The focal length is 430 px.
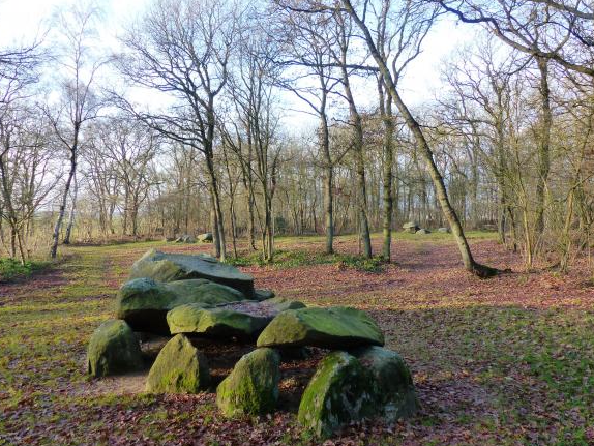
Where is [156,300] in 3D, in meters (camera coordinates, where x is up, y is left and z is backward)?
(-1.44, 2.60, -7.79)

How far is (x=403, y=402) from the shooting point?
17.6 ft

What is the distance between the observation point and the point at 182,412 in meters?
5.53

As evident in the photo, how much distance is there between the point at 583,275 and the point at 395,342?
763 centimetres

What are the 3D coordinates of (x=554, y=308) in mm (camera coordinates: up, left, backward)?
(-1889, -5637, -9418)

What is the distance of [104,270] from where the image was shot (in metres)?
22.3

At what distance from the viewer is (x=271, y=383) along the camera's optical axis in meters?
5.53

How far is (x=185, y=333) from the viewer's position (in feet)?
23.0

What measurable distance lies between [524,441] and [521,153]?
12.3 meters

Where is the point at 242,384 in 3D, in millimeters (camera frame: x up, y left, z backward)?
(-2127, 716, -5540)

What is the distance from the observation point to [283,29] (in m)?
17.2

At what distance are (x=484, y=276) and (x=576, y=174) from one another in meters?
4.16

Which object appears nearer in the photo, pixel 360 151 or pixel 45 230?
pixel 360 151

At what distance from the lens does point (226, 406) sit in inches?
216

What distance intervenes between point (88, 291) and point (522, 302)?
14486 mm

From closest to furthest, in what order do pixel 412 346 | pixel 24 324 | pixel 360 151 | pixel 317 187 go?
pixel 412 346
pixel 24 324
pixel 360 151
pixel 317 187

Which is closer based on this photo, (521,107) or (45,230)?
(521,107)

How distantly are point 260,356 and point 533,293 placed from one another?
8969 millimetres

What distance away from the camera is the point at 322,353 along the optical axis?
7.54m

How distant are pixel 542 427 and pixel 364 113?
16475 millimetres

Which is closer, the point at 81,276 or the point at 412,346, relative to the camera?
the point at 412,346

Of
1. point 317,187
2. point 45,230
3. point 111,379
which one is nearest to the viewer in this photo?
point 111,379

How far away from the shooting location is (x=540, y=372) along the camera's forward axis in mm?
6353
